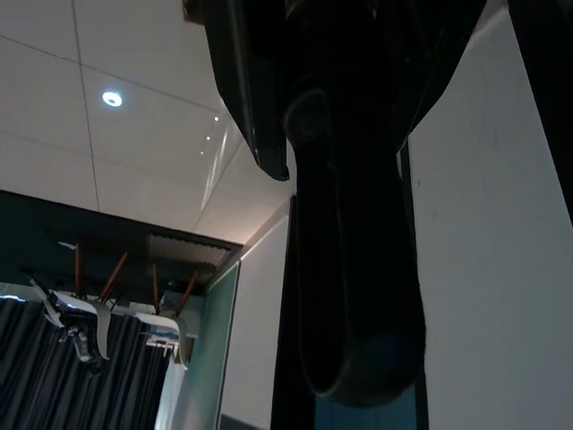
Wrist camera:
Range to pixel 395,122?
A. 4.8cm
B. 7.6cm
B. 7.6cm
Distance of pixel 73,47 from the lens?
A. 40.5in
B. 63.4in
A. 40.5in
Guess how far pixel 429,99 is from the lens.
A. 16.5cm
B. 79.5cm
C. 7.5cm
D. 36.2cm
C. 7.5cm
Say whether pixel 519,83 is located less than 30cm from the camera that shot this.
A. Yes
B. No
B. No
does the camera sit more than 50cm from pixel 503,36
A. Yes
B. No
A. Yes
